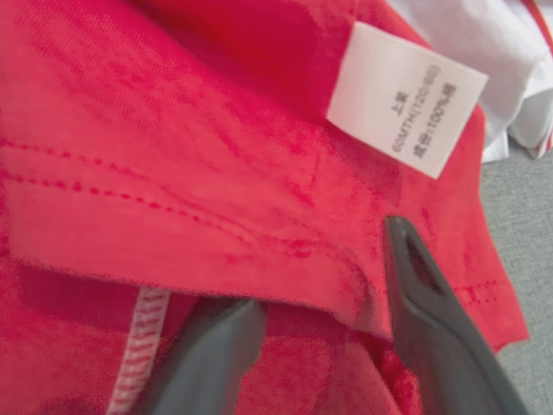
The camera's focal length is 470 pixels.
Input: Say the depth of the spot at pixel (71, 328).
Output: 9.3 cm
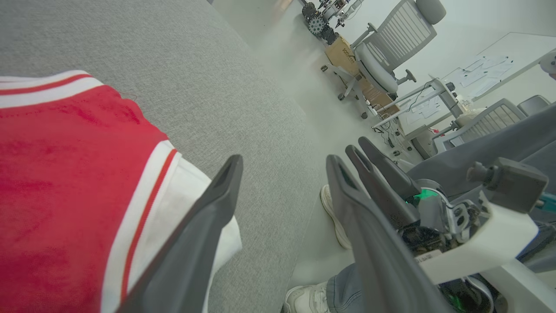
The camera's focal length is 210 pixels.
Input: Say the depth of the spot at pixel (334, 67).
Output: 247.6 cm
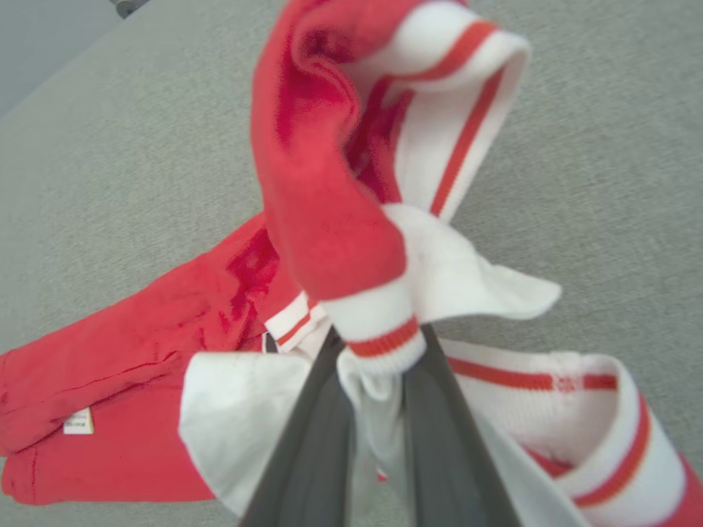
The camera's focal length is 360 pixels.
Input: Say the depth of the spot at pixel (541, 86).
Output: 17.0 cm
